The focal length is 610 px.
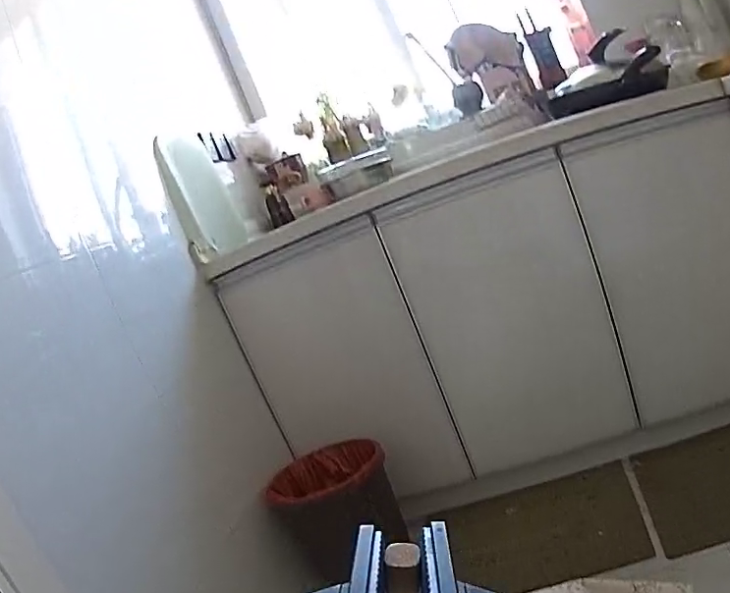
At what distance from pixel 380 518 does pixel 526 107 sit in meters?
1.086

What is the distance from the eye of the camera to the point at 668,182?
1.106m

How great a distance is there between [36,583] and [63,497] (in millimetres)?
239

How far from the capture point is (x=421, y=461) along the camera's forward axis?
136.7 centimetres

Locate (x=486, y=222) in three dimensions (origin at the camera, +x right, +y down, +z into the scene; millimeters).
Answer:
(242, -153, 1204)

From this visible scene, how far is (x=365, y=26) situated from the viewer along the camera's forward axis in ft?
5.928

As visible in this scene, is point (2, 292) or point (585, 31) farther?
point (585, 31)

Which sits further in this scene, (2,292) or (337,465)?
(337,465)

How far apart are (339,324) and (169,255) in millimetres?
398

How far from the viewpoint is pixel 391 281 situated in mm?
1274

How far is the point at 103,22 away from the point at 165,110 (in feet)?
0.941

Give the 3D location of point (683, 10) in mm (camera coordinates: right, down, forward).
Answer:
(846, -834, 1379)

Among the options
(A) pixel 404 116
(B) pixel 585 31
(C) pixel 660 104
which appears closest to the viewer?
(C) pixel 660 104

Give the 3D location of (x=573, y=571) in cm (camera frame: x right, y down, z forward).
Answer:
(39.1, 50.9, 100.4)

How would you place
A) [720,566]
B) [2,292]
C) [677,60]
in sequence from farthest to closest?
1. [677,60]
2. [720,566]
3. [2,292]

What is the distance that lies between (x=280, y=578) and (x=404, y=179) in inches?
33.92

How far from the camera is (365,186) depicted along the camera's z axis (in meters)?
1.630

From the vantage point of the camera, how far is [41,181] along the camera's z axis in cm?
92.7

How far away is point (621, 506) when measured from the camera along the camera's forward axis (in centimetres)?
113.2

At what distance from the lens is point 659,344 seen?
3.889ft

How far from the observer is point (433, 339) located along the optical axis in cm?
128.5

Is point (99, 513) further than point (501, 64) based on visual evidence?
No

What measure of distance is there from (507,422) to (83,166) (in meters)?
1.037
